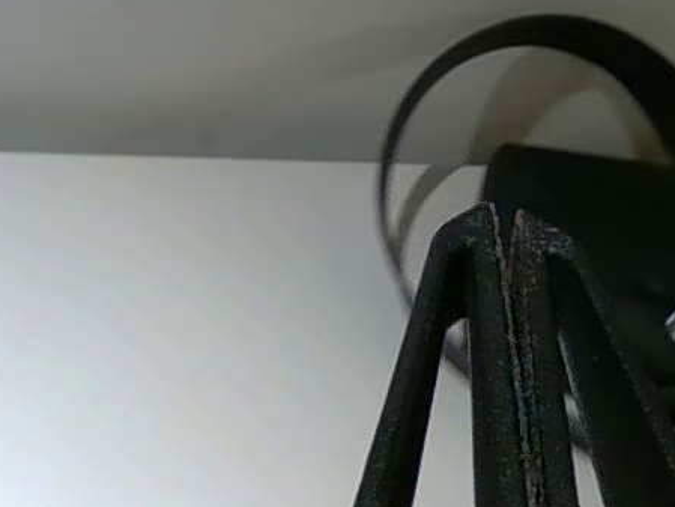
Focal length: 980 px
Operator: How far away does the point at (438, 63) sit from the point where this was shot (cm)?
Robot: Estimated at 49.8 cm.
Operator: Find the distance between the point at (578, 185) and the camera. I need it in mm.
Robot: That's 438 mm.
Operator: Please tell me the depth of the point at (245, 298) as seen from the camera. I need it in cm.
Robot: It's 46.3 cm away.
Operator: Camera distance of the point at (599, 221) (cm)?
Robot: Approximately 42.2 cm.
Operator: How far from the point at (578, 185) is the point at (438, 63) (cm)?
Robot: Approximately 10.6 cm.
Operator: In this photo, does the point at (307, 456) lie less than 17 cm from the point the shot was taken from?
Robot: No
